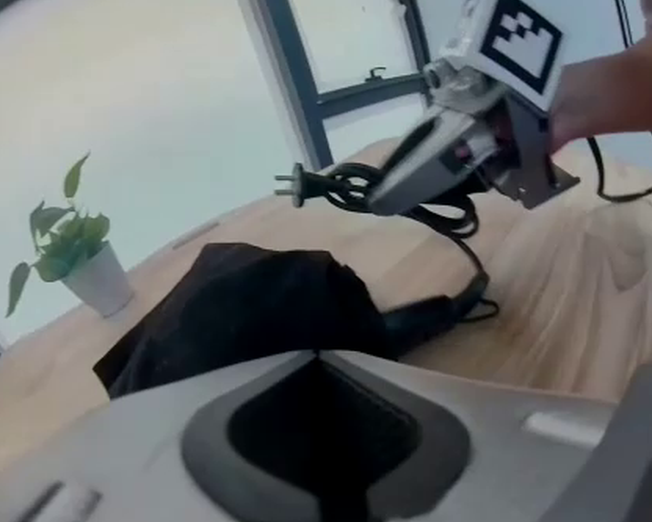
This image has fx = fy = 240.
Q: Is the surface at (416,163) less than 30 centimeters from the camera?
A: Yes
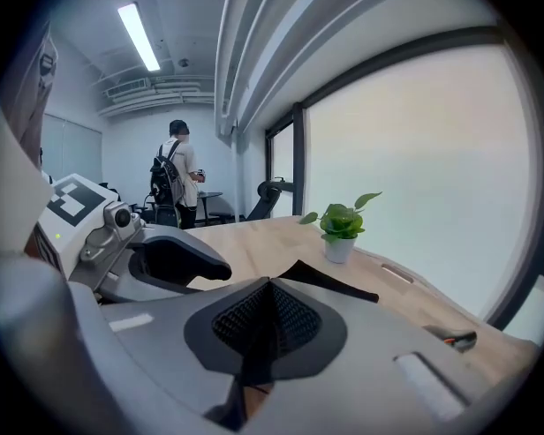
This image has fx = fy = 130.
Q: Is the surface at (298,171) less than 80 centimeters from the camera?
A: No
